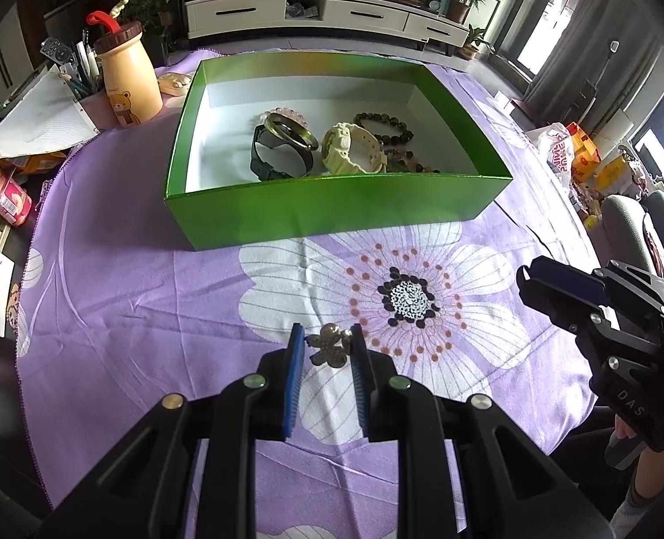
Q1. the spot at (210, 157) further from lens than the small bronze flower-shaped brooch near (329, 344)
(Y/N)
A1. Y

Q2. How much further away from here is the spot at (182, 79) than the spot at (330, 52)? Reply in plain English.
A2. Depth difference is 3.6 cm.

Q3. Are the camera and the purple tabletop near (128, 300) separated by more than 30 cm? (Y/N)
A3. N

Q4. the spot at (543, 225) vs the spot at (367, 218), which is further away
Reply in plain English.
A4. The spot at (543, 225), I'd say.

